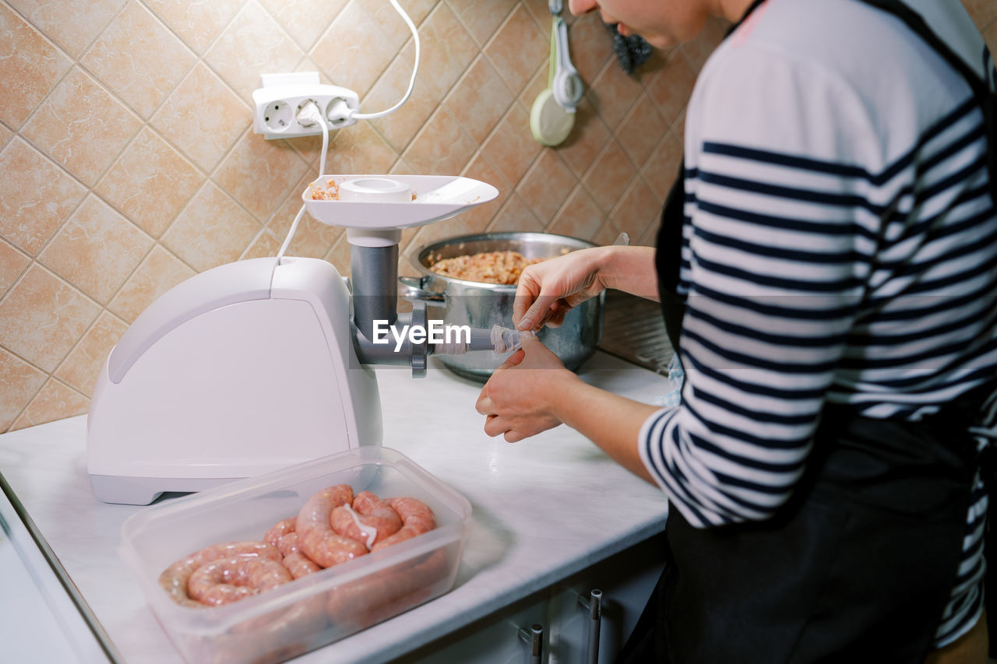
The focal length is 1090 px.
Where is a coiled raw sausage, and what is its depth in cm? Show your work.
Location: (202, 558)
Edges: (160, 585), (265, 542)
Span in pixels = sqrt((265 - 160)**2 + (585 - 542)**2) = 113 px
Physical span ~ 9.2 cm
Distance = focal length * physical span / span in pixels = 1090 * 9.2 / 113 = 88.7 cm
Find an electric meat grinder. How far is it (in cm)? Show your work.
Location: (269, 351)
Edges: (93, 483), (497, 189)
Span in pixels = sqrt((497 - 93)**2 + (483 - 189)**2) = 500 px
Physical span ~ 46.7 cm
Distance = focal length * physical span / span in pixels = 1090 * 46.7 / 500 = 101.8 cm
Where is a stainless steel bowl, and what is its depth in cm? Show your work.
Location: (498, 298)
Edges: (399, 278), (600, 328)
Span in pixels = sqrt((600 - 399)**2 + (328 - 278)**2) = 207 px
Physical span ~ 23.8 cm
Distance = focal length * physical span / span in pixels = 1090 * 23.8 / 207 = 125.3 cm
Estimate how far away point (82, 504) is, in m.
1.035
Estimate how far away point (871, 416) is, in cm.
80.3
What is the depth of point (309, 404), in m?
1.029
